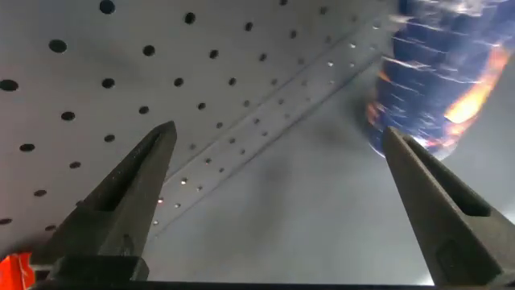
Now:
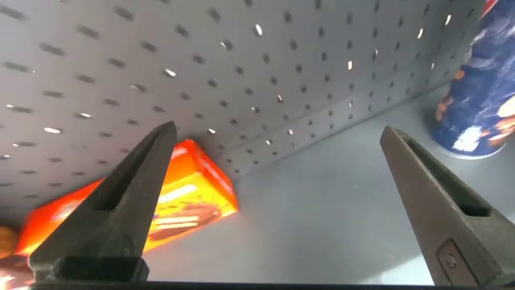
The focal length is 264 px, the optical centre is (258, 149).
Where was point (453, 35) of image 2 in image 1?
[370, 0]
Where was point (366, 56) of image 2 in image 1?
[250, 61]
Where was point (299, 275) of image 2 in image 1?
out of view
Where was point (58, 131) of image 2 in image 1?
out of view
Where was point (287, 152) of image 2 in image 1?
[194, 198]
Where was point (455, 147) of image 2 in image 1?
hidden
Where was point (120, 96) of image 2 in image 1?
out of view
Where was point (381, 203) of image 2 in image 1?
[319, 252]
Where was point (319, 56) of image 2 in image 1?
[169, 84]
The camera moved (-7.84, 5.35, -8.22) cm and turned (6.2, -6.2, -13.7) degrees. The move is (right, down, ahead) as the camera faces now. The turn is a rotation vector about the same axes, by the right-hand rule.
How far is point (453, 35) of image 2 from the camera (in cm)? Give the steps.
In image 1: (370, 0)
Lens distortion: small
Corrected for the turn = (370, 0) rotated by (-6.2, 6.2, 13.7) degrees = (429, 62)
Shift in y = 62 - 35 = 27 px
Pixels from centre = 62 - 149 = -87 px
Depth = (focal length * move down - pixels from centre * move ahead) / shift = (264 * 5.35 - (-87) * (-8.22)) / 27 = (1412.4 - 715.14) / 27 = 697.26 / 27 = 25.8 cm
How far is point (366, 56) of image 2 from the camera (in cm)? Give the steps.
In image 1: (250, 61)
Lens distortion: small
Corrected for the turn = (250, 61) rotated by (-6.2, 6.2, 13.7) degrees = (295, 95)
Shift in x = 295 - 366 = -71 px
Pixels from centre = 295 - 258 = 37 px
Depth = (focal length * move right - pixels from centre * move ahead) / shift = (264 * (-7.84) - 37 * (-8.22)) / (-71) = (-2069.76 - (-304.14)) / (-71) = -1765.62 / (-71) = 24.9 cm
